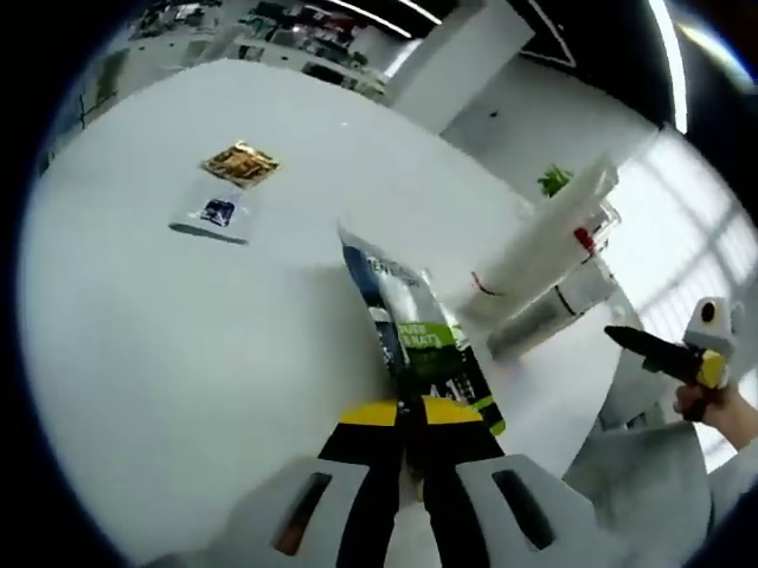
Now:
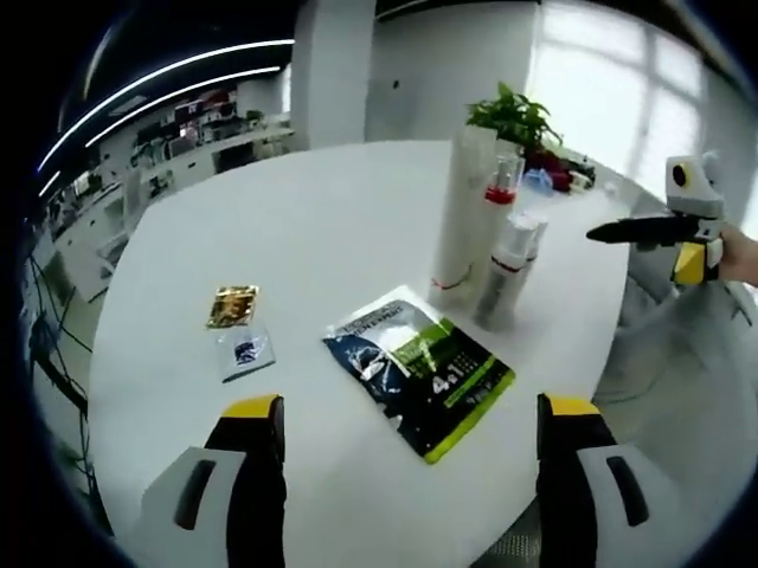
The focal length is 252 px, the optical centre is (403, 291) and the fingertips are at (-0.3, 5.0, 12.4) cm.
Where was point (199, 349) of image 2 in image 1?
[176, 182]
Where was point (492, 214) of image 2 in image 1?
[569, 250]
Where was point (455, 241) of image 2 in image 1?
[524, 252]
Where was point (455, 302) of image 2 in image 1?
[473, 315]
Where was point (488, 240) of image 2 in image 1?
[553, 273]
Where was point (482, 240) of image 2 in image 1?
[544, 271]
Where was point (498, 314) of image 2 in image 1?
[515, 350]
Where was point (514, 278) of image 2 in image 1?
[561, 322]
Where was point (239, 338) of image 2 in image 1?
[225, 195]
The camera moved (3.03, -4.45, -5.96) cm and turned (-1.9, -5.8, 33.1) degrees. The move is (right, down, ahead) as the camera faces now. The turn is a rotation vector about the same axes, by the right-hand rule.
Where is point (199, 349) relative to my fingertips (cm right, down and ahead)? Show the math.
Match in image 1: (176, 182)
Lens distortion: too large to triangulate
Depth ≈ 19.8 cm
Right of the camera ≈ -22.0 cm
Down from the camera ≈ 6.2 cm
From the fingertips = (right, down, depth) - fingertips = (-22.0, 6.2, 19.8) - (-0.3, 5.0, 12.4) = (-21.7, 1.2, 7.4) cm
Would closing now pinch that exact spot? no
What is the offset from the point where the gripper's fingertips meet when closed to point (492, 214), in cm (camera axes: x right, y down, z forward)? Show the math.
Match in image 1: (569, 250)
Lens distortion: too large to triangulate
Depth ≈ 22.5 cm
Right of the camera ≈ 8.5 cm
Down from the camera ≈ -7.5 cm
From the fingertips = (right, down, depth) - fingertips = (8.5, -7.5, 22.5) - (-0.3, 5.0, 12.4) = (8.8, -12.5, 10.1) cm
Would closing now pinch that exact spot? no
